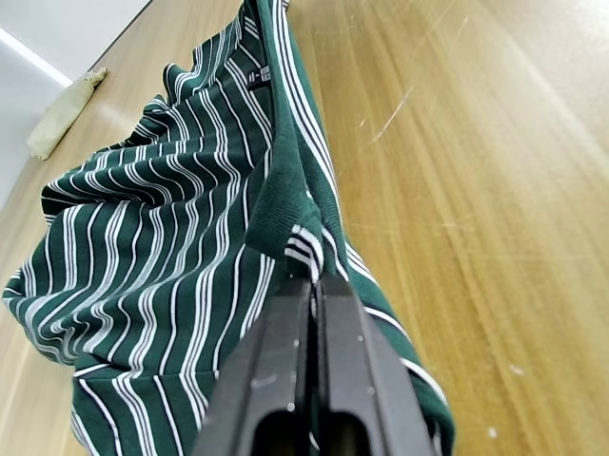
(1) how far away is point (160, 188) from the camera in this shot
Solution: Close to 229 mm.
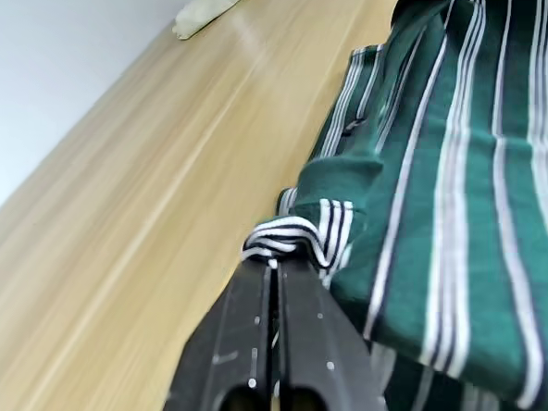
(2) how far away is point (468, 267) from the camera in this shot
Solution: Close to 83 mm.
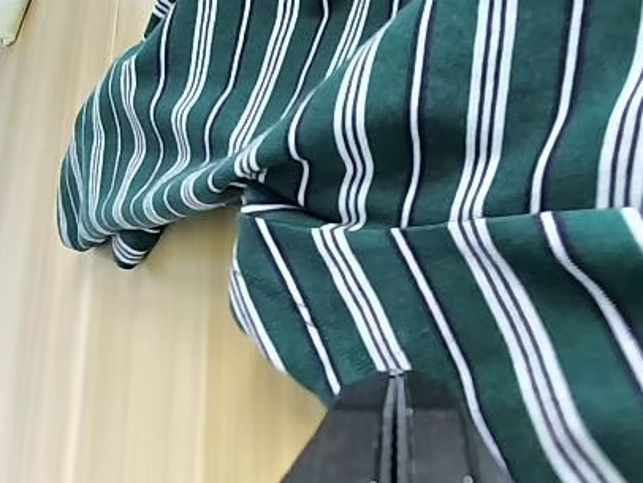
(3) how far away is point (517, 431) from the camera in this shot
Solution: Close to 88 mm.
